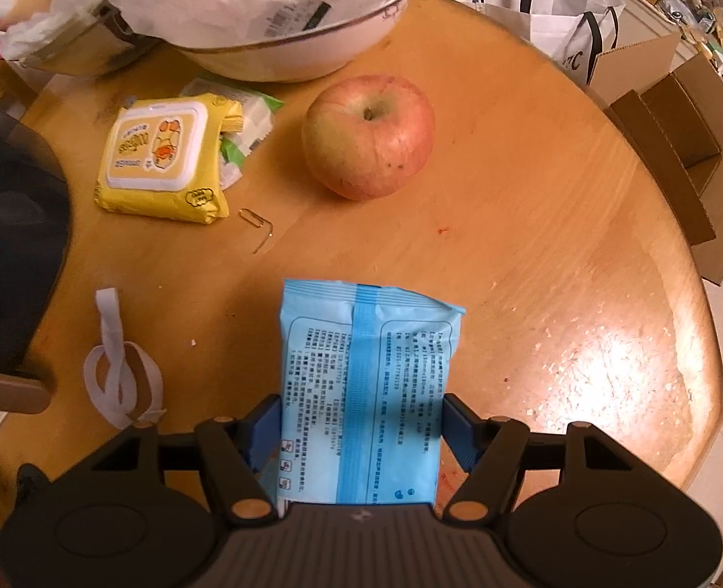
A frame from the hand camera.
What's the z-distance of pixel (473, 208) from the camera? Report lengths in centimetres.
23.3 centimetres
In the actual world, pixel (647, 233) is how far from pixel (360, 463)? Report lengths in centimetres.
27.1 centimetres
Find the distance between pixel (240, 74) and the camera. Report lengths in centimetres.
21.4 centimetres
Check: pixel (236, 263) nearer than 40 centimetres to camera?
Yes
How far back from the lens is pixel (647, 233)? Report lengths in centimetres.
22.5 centimetres
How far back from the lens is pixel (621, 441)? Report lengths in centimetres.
20.1 centimetres
